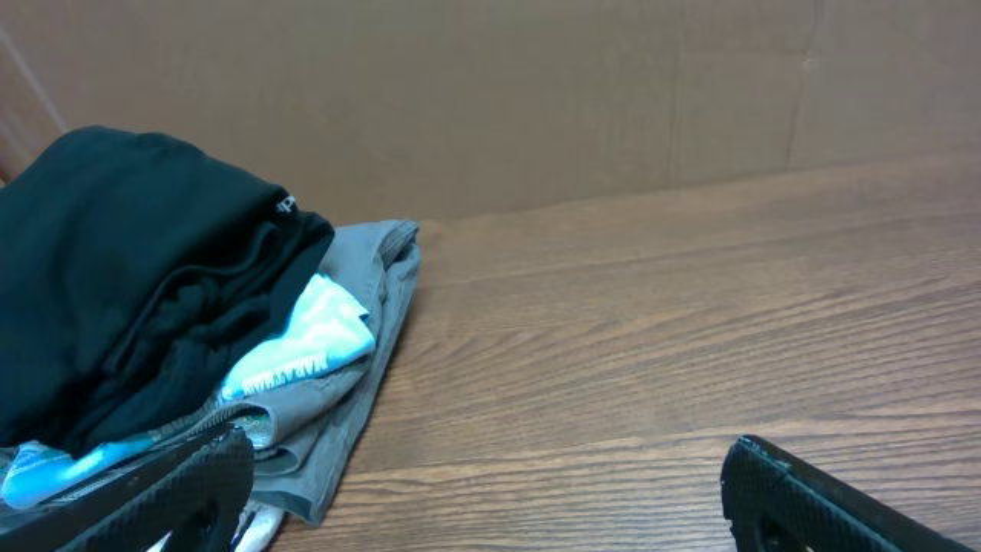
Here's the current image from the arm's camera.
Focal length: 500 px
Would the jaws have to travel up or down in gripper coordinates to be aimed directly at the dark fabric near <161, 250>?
Down.
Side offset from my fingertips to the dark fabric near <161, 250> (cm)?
Left by 17.9cm.
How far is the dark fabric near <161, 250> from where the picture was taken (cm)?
~26.8cm.
